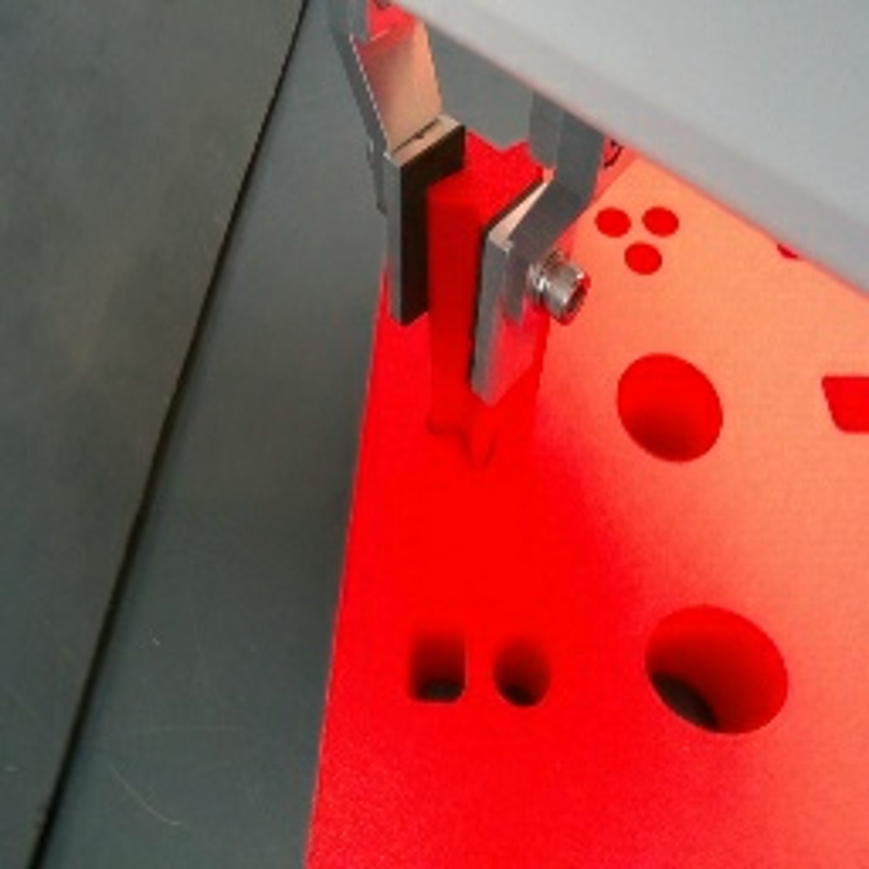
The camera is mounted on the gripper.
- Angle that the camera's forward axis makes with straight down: 35 degrees
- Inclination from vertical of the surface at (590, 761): 89 degrees
